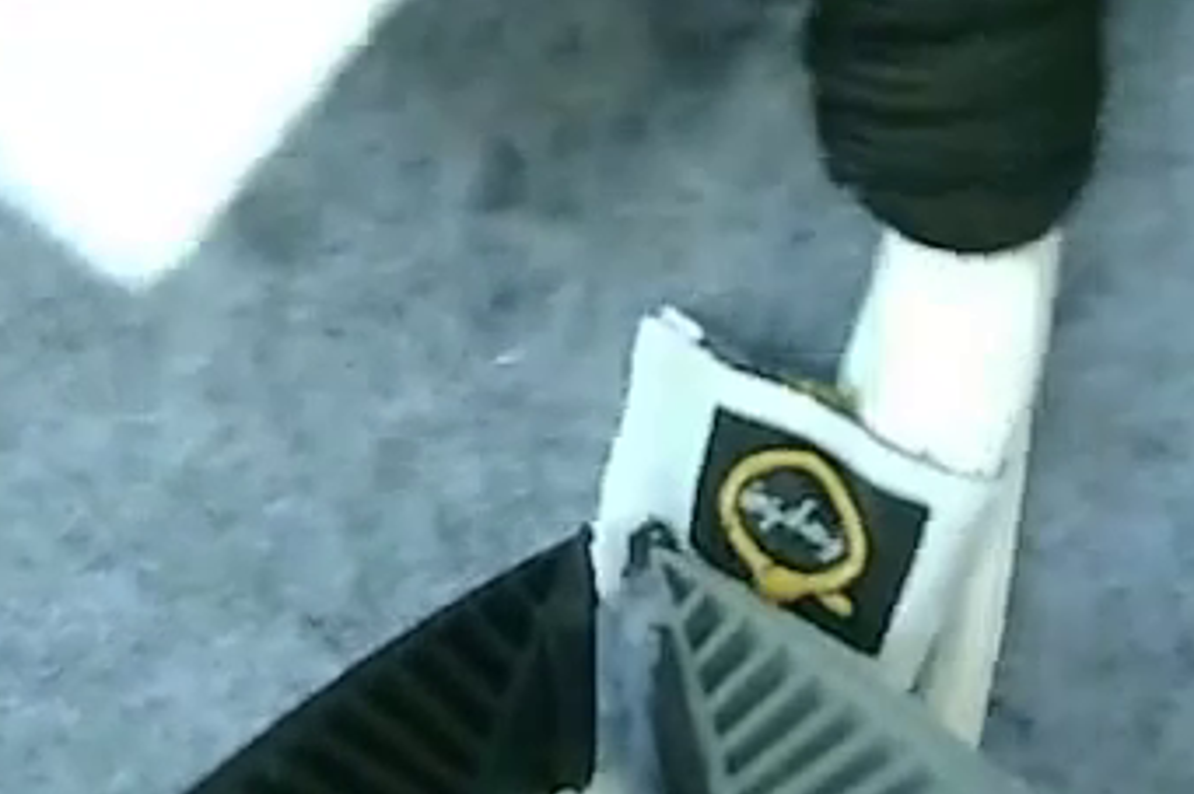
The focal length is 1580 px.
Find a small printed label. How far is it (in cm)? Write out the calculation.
Location: (793, 519)
Endpoints: (701, 473), (900, 582)
Size in pixels = sqrt((900 - 701)^2 + (582 - 473)^2) = 227 px
Physical size: about 1.7 cm
Distance = focal length * physical size / size in pixels = 1580 * 1.7 / 227 = 11.8 cm
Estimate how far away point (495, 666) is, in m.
0.12
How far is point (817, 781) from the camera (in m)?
0.10
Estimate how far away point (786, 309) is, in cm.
11.6
